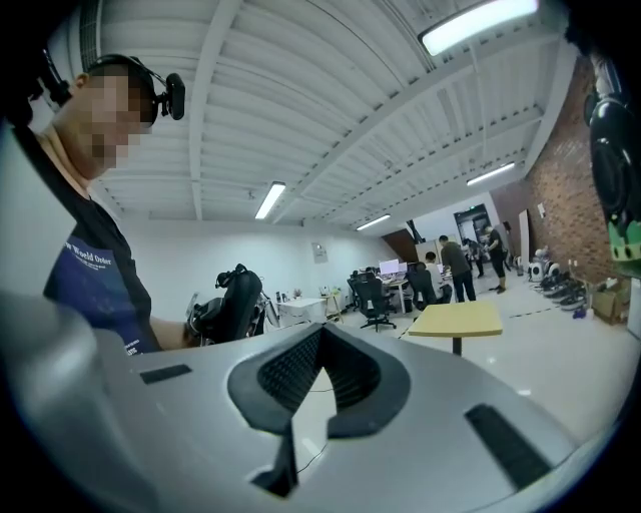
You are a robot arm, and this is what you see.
- true distance the spot at <435, 208> to the spot at <315, 272> (feet): 12.8
- farther target (the spot at <269, 242>, the spot at <190, 268>): spot at <269, 242>
- more distant of the spot at <315, 272> / the spot at <360, 247>: spot at <360, 247>
- sensor-to-spot at <191, 217> distance (feet): 8.4
- the spot at <269, 242> / the spot at <360, 247> distance (feet): 10.2
- the spot at <405, 177> observed depth (feet): 8.0
- depth at the spot at <435, 208> (feet): 12.2
